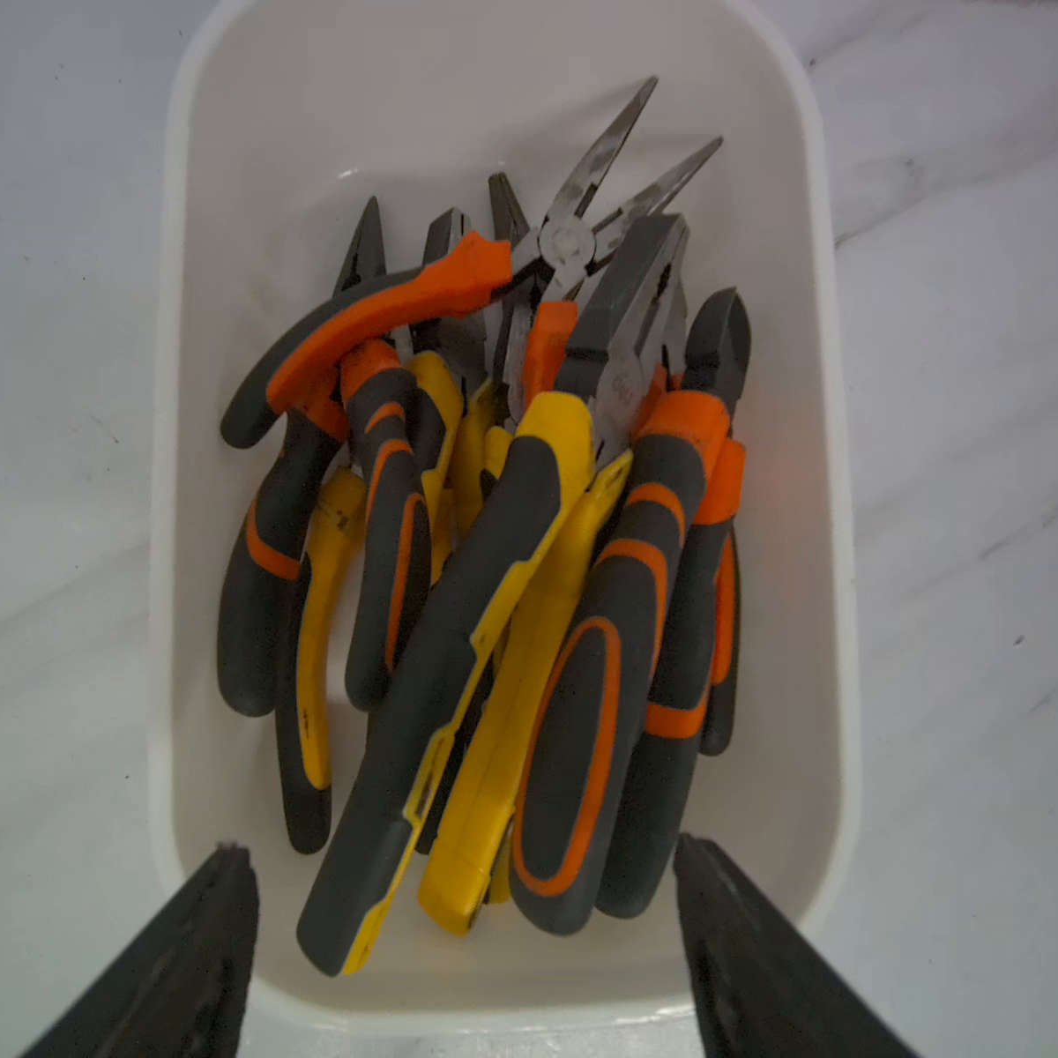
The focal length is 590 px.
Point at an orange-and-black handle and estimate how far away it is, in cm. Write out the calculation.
Location: (588, 725)
Opposite edges: (533, 922), (683, 391)
Size in pixels = √((683 − 533)² + (922 − 391)²) = 552 px
Actual size ≈ 11.8 cm
Depth = focal length × actual size ÷ size in pixels = 590 × 11.8 ÷ 552 = 12.6 cm
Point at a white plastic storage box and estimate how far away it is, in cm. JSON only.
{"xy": [335, 100], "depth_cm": 18.3}
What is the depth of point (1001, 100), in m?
0.225
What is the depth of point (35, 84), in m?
0.208
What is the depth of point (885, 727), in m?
0.207
